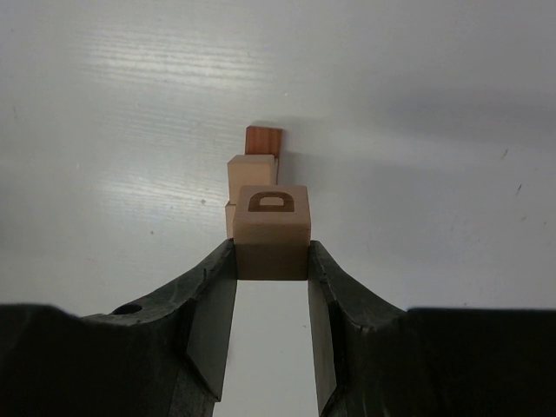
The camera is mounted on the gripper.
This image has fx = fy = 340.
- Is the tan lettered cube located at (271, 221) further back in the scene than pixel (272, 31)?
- nope
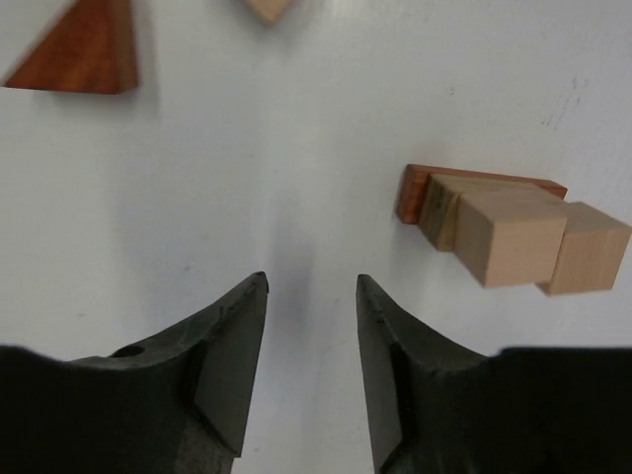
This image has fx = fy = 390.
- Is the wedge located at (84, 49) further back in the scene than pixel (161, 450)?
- yep
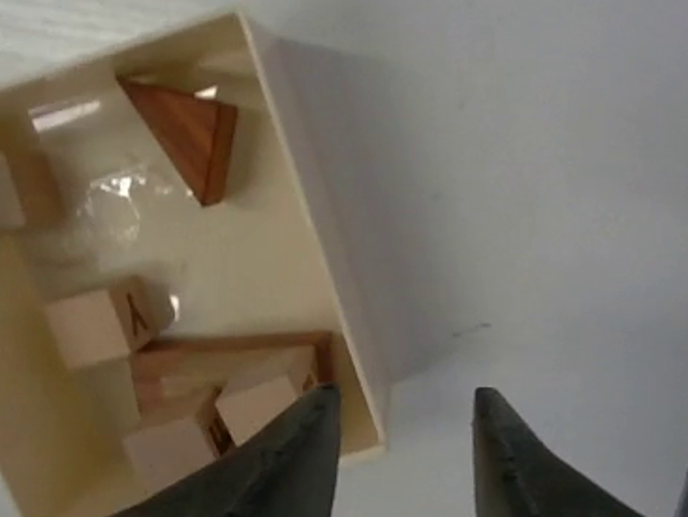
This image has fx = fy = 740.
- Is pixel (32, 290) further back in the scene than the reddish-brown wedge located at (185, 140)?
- yep
